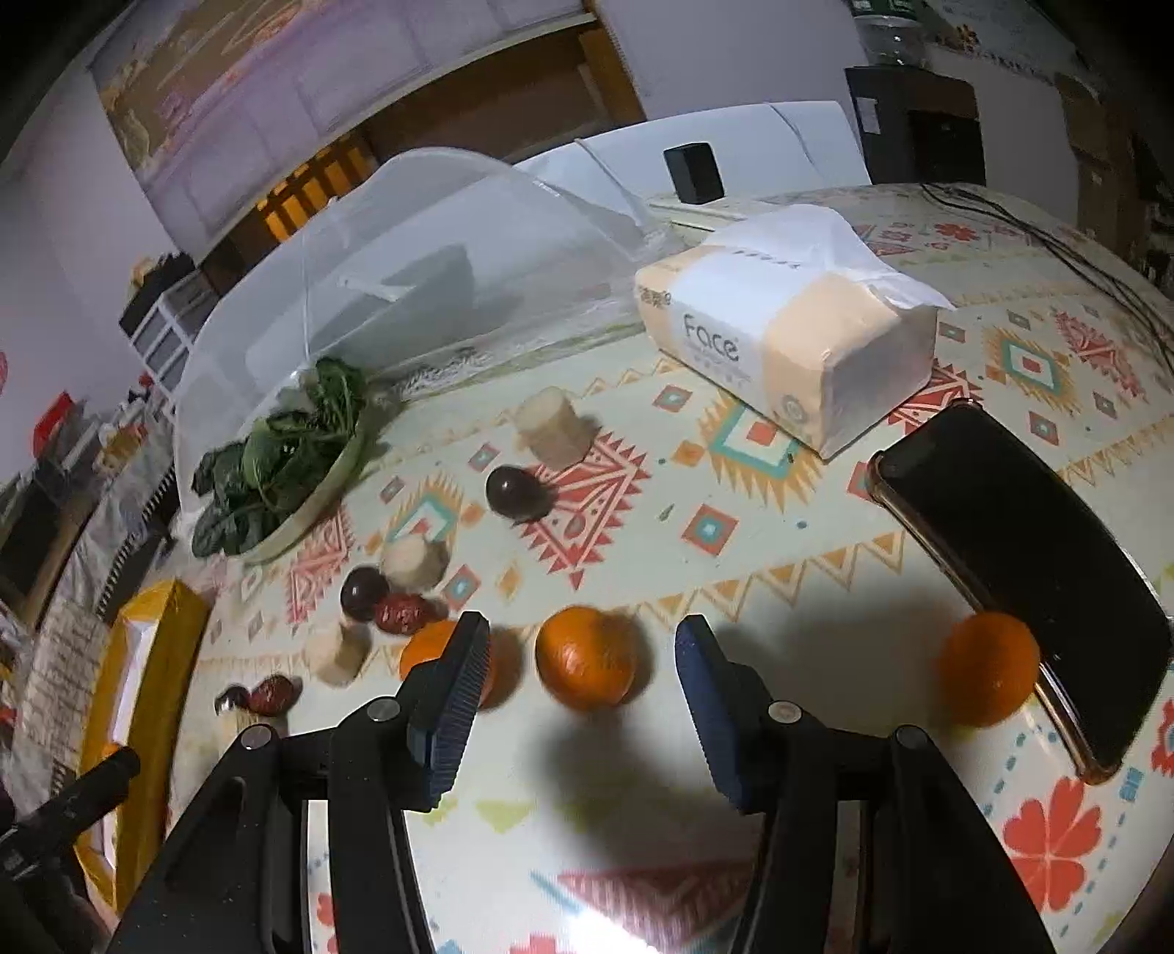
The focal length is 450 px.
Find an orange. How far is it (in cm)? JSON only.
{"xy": [585, 650], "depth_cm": 12.7}
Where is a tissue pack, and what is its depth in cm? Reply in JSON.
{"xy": [784, 310], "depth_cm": 15.0}
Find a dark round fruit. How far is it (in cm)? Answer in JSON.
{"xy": [365, 584], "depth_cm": 19.3}
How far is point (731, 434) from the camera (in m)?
0.20
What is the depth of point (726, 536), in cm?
16.8
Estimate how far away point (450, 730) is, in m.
0.08
